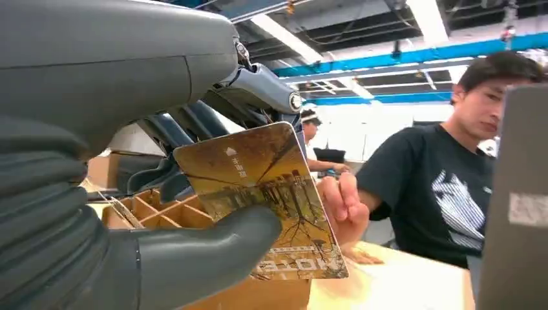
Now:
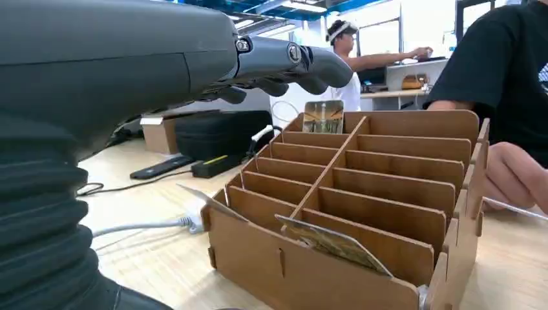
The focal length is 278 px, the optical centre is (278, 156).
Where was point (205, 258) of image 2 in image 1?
hidden
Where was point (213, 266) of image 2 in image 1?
hidden
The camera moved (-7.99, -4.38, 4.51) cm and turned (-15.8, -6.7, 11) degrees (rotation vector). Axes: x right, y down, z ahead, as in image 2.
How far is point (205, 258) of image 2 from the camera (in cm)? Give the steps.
Same point in image 1: hidden, so can't triangulate
Depth by eye ≈ 28.6 cm
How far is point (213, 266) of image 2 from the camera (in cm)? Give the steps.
Same point in image 1: hidden, so can't triangulate
Depth by eye ≈ 26.3 cm
